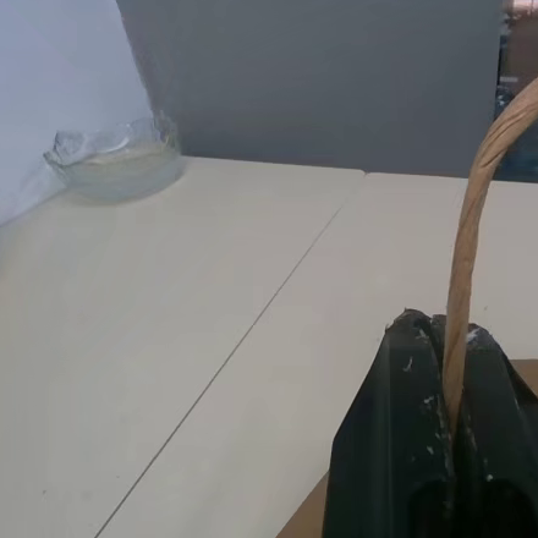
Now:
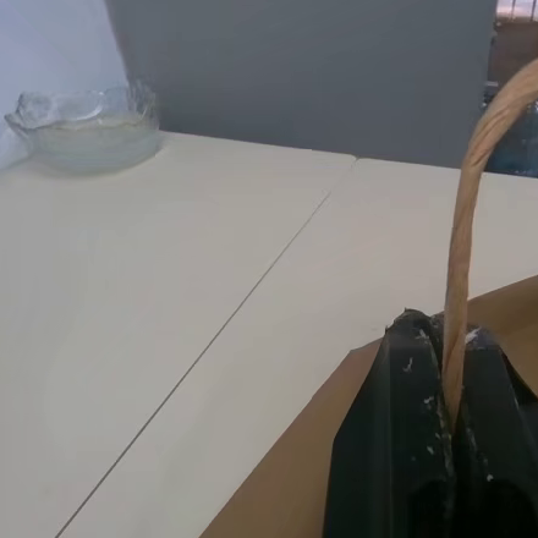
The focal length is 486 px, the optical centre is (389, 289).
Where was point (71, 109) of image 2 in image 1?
[101, 142]
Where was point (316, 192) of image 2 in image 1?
[327, 209]
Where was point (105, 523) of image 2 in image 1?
[138, 526]
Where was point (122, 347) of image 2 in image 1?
[151, 366]
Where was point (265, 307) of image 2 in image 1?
[279, 324]
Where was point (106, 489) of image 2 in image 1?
[139, 495]
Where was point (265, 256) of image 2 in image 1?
[280, 274]
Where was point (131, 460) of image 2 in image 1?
[160, 469]
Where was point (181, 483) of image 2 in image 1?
[203, 489]
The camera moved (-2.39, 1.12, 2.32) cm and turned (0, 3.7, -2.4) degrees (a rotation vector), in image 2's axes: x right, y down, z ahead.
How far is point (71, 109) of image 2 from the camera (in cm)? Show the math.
Match in image 1: (101, 142)
Lens distortion: too large to triangulate
Depth ≈ 64.9 cm
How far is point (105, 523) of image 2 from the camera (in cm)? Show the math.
Match in image 1: (138, 526)
Lens distortion: small
With the camera's turn undone = (138, 526) rotated by (0, -3.7, 2.4) degrees = (87, 523)
Parallax in x = 87 − 105 = -18 px
Pixels from centre = 87 − 389 = -302 px
Depth = (focal length × move right − pixels from centre × move ahead) ÷ parallax = (486 × (-2.39) − (-302) × 2.32) ÷ (-18) = (-1161.54 − (-700.64)) ÷ (-18) = -460.9 ÷ (-18) = 25.6 cm
